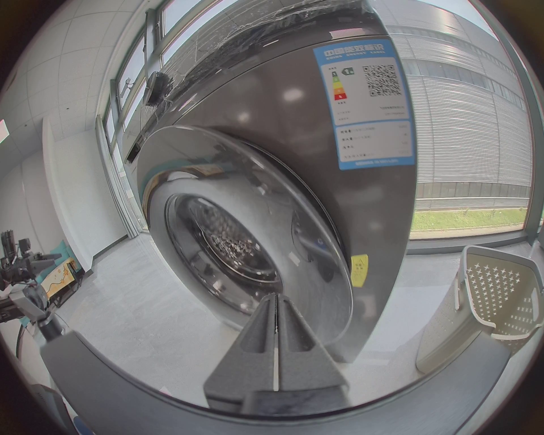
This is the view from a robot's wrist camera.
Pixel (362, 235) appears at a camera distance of 13 centimetres.
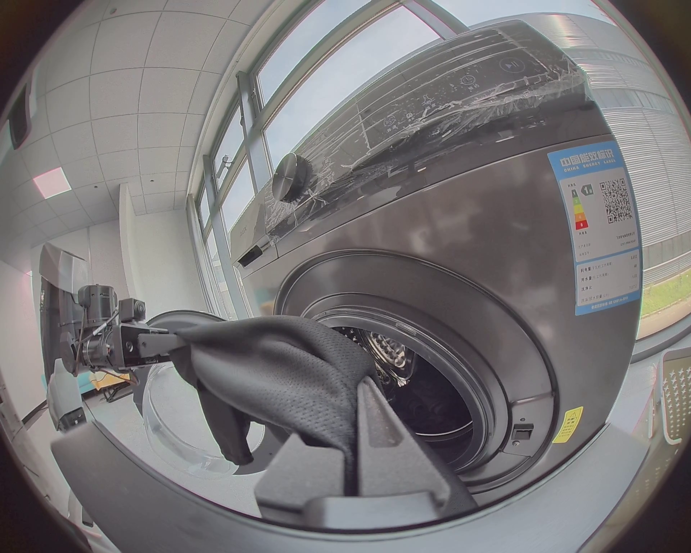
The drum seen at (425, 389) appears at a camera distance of 34 centimetres.
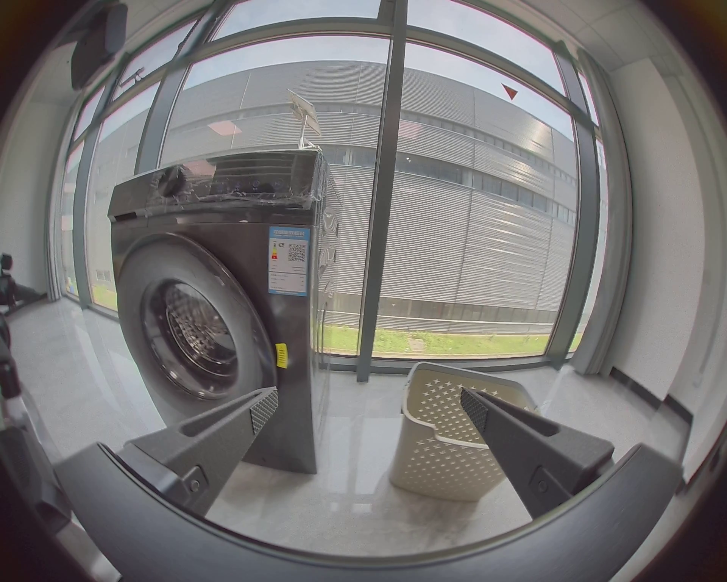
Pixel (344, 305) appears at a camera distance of 98 centimetres.
